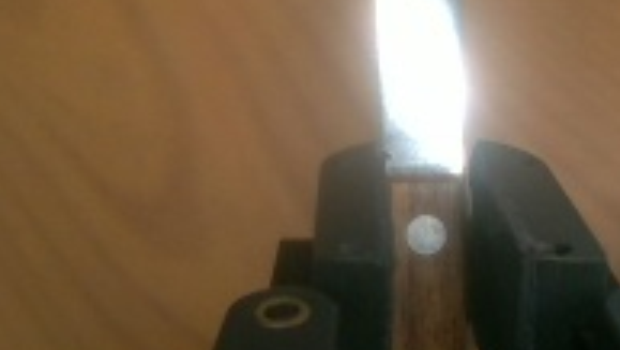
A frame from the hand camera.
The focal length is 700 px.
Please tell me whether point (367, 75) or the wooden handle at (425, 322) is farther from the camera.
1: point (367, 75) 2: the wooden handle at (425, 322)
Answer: 1
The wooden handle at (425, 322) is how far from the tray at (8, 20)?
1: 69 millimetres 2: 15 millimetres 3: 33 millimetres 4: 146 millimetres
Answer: 4
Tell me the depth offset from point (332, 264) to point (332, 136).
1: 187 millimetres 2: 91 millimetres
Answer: 2
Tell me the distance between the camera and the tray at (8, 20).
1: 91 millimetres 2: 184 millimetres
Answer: 2
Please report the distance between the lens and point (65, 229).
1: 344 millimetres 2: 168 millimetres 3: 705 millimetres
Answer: 2
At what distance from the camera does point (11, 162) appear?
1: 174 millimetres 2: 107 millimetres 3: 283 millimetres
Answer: 1
